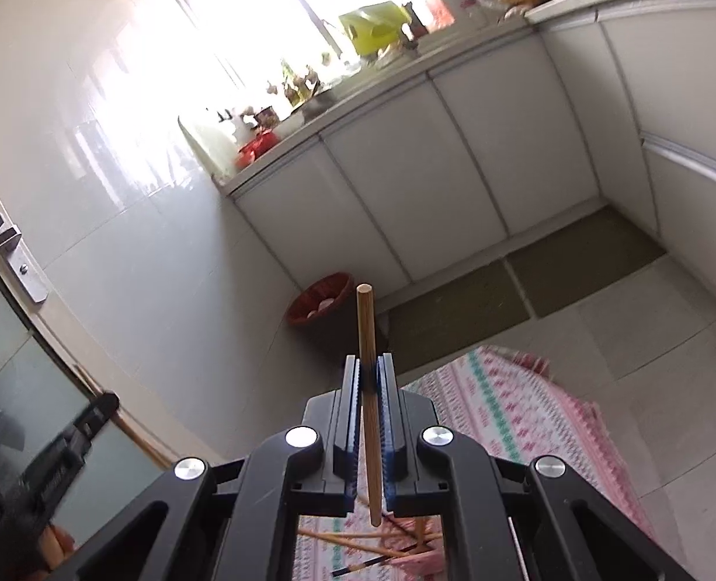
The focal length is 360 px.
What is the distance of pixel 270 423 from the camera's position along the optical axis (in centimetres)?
95.5

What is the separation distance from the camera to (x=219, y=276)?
3.401ft

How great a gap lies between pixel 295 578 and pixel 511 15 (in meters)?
1.519

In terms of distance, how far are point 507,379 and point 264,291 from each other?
2.867ft

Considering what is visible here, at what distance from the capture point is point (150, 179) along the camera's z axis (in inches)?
35.01

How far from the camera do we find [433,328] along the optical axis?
4.025 feet

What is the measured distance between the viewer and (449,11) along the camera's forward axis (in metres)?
1.203

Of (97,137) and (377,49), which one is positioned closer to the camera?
(97,137)

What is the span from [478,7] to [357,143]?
89.9 centimetres

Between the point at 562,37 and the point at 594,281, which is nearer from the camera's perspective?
the point at 562,37

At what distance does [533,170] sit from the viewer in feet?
3.522

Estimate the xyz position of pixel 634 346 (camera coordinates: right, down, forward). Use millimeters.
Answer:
(679, 147, 687)

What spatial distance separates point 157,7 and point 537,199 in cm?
193.1

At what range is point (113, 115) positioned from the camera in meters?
0.790

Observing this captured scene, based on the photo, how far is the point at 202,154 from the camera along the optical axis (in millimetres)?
1151

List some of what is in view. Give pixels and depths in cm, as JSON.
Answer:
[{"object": "pink holder", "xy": [427, 555], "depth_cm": 31.6}, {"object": "patterned cloth", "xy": [523, 418], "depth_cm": 49.7}]

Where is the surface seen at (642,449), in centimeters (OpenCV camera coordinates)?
(56.8, 33.0, 50.2)

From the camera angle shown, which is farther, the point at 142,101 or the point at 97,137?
the point at 142,101
